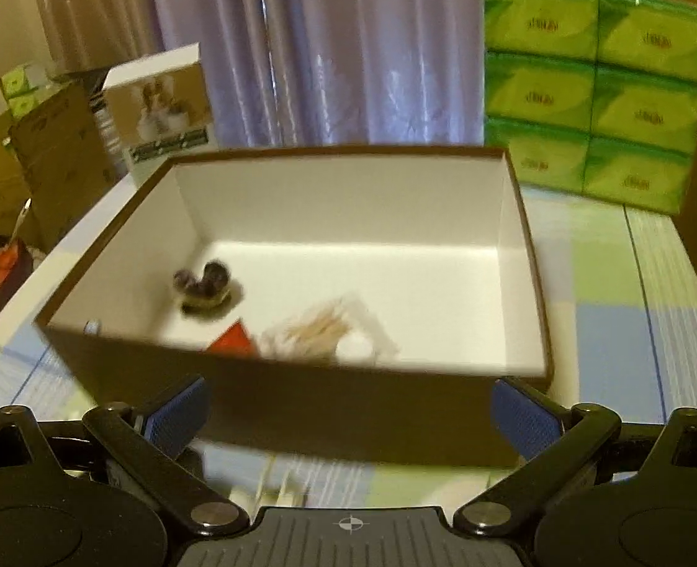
[INFO] lens-to-point at x=478, y=163 distance (metres): 0.401
[INFO] the point at x=578, y=312 depth (metres): 0.390
[INFO] the point at x=72, y=199 camera range (metres): 1.186
[INFO] camera-nearest of the point at x=197, y=371 and the point at x=597, y=37: point at x=197, y=371
[INFO] farther from lens, the point at x=147, y=107 or the point at x=299, y=407: point at x=147, y=107
[INFO] range the point at x=299, y=407 to the point at x=72, y=199 (metres): 1.248
